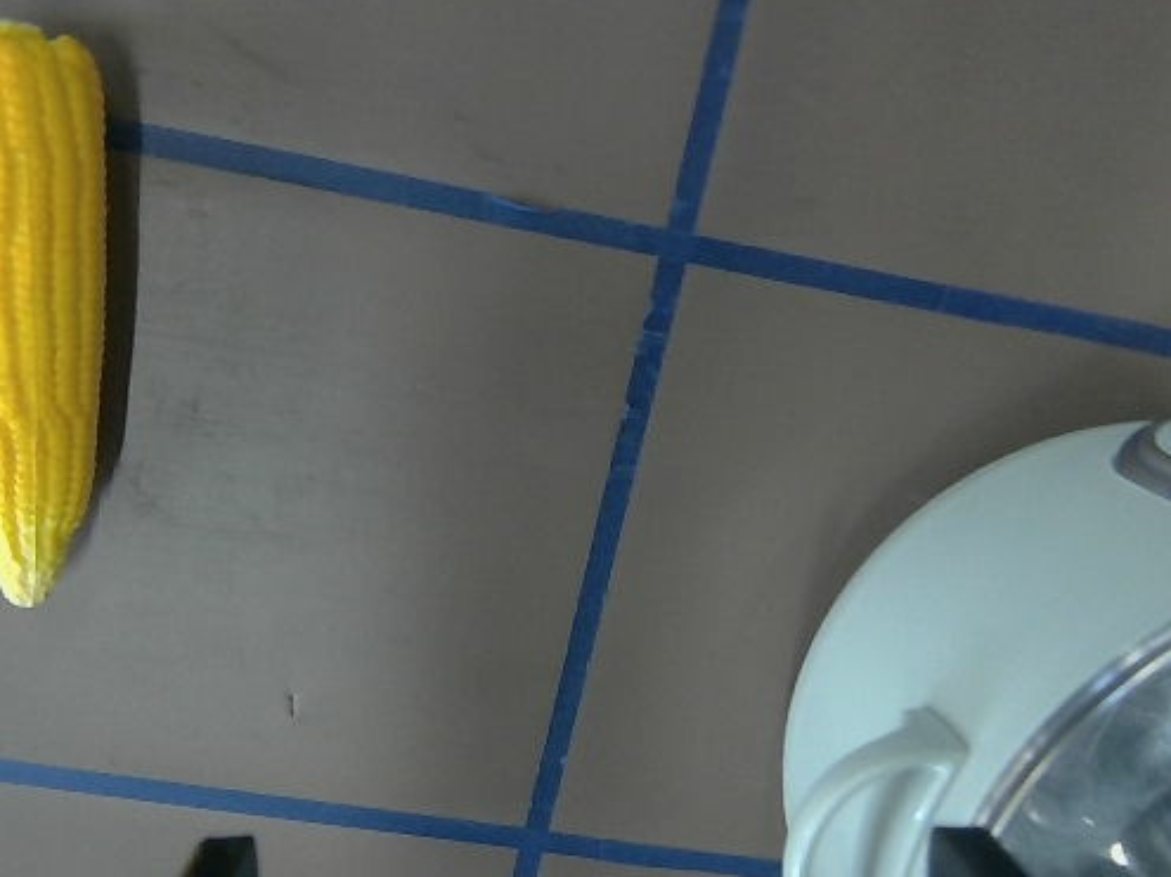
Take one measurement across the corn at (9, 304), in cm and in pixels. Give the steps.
True span ≈ 18.2 cm
Edges: (9, 22), (9, 599)
Span in the image = 599 - 22 = 577 px
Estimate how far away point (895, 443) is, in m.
0.398
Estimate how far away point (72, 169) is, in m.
0.320
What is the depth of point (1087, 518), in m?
0.322
